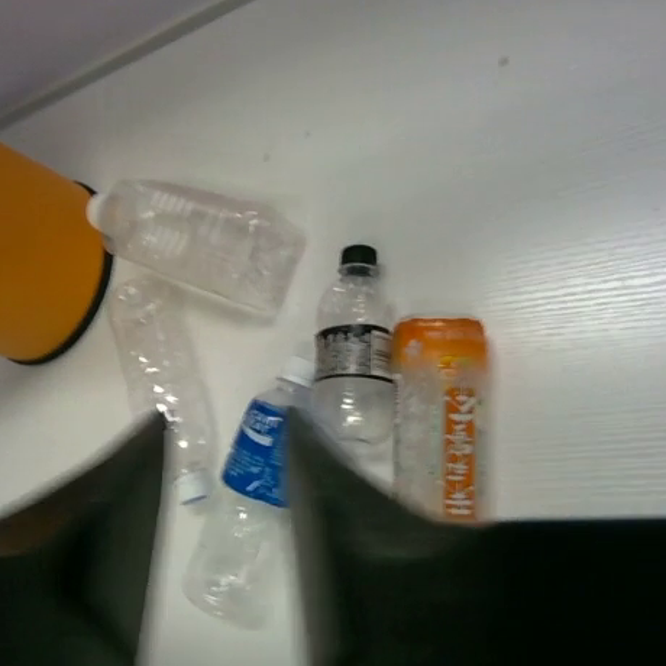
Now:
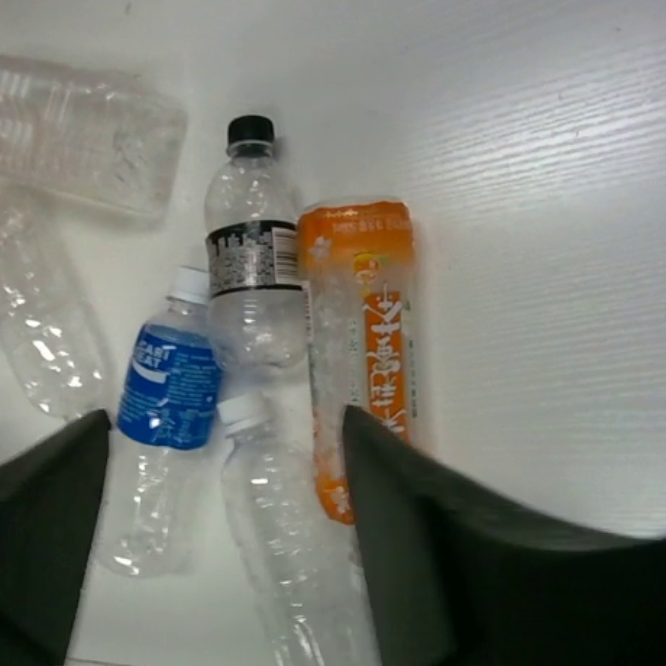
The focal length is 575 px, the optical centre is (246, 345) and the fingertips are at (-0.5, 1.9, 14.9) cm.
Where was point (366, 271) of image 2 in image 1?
[449, 369]
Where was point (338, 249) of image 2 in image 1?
[427, 350]
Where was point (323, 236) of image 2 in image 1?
[416, 339]
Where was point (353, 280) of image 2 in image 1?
[438, 375]
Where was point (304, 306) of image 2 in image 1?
[394, 394]
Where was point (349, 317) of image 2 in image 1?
[432, 405]
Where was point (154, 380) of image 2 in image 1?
[261, 442]
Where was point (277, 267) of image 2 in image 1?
[373, 361]
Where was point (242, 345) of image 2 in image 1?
[339, 421]
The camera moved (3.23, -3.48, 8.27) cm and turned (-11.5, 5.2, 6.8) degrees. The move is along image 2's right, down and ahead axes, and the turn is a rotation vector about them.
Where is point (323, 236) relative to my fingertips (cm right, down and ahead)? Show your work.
Same point in image 1: (416, 339)
Lens distortion: small
With the camera's turn undone = (416, 339) rotated by (11.5, -5.2, -6.8) degrees = (355, 206)
Parallax in x = 355 − 323 = 32 px
Pixels from centre = 355 − 246 = 109 px
Depth = (focal length × move right − pixels from centre × move ahead) / parallax = (575 × 3.23 − 109 × 8.27) / 32 = (1857.25 − 901.43) / 32 = 955.82 / 32 = 29.9 cm
Right of the camera = (x − centre x) × depth / focal length = (323 − 246) × 29.9 / 575 = 4.0 cm
Down from the camera = (y − centre y) × depth / focal length = (236 − 345) × 29.9 / 575 = -5.7 cm
From the fingertips = (right, down, depth) − fingertips = (4.0, -5.7, 29.9) − (-0.5, 1.9, 14.9) = (4.5, -7.6, 15.0) cm
Between the fingers? no
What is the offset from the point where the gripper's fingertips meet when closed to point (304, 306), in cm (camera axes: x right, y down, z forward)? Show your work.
Same point in image 1: (394, 394)
Lens distortion: small
With the camera's turn undone = (394, 394) rotated by (11.5, -5.2, -6.8) degrees = (338, 264)
Parallax in y = 264 − 306 = -42 px
Pixels from centre = 264 − 345 = -81 px
Depth = (focal length × move down − pixels from centre × move ahead) / parallax = (575 × (-3.48) − (-81) × 8.27) / (-42) = (-2001 − (-669.87)) / (-42) = -1331.13 / (-42) = 31.7 cm
Right of the camera = (x − centre x) × depth / focal length = (304 − 246) × 31.7 / 575 = 3.2 cm
Down from the camera = (y − centre y) × depth / focal length = (306 − 345) × 31.7 / 575 = -2.2 cm
From the fingertips = (right, down, depth) − fingertips = (3.2, -2.2, 31.7) − (-0.5, 1.9, 14.9) = (3.7, -4.1, 16.8) cm
Between the fingers? no
